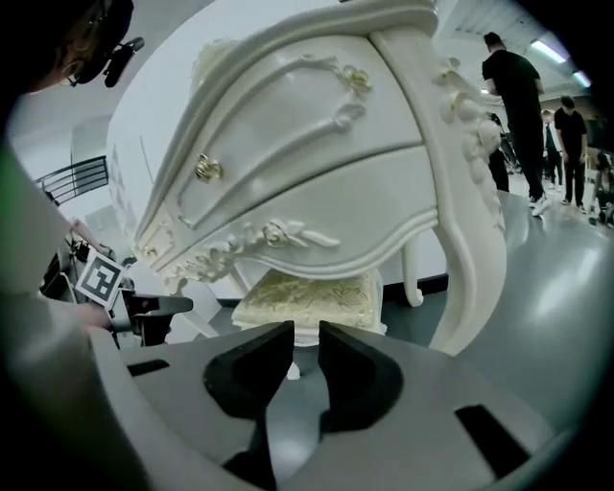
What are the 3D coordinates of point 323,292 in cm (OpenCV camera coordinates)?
(3.1, 8.6, 26.8)

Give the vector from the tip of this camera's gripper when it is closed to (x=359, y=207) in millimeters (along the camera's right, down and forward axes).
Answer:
(50, -86, 7)

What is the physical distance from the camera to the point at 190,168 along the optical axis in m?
0.165

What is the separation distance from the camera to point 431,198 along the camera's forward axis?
0.343 ft

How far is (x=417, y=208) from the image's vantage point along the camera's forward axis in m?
0.109

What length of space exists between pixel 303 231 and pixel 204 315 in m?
1.468

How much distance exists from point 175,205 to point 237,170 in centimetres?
19.3

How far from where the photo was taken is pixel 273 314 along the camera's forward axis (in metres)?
0.275

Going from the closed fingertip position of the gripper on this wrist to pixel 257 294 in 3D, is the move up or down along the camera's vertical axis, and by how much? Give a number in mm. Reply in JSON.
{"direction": "down", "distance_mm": 70}

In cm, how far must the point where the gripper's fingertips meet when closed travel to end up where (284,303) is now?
19.2

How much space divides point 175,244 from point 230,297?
100.6 centimetres

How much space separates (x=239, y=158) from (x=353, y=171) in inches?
4.59

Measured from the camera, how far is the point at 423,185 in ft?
0.327

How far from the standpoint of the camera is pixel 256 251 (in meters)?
0.178

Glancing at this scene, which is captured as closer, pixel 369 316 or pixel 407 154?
pixel 407 154

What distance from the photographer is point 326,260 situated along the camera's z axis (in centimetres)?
14.1

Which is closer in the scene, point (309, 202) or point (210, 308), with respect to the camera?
point (309, 202)

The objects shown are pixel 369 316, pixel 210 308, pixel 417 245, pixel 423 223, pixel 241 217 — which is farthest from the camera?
pixel 210 308

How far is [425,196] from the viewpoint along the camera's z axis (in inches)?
4.09

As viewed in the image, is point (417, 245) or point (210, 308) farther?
point (210, 308)

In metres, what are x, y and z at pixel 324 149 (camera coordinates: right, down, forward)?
(0.014, -0.078, 0.101)

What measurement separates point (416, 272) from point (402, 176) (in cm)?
55.5

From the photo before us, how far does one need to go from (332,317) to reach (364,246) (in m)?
0.151

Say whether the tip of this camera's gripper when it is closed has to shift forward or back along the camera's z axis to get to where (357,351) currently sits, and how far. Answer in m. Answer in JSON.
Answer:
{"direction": "back", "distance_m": 0.044}

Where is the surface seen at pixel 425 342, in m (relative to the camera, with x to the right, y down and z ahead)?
(0.463, 0.373, 0.412)

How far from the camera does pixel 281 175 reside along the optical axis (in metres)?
0.123

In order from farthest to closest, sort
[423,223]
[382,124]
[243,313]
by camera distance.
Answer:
[243,313], [423,223], [382,124]
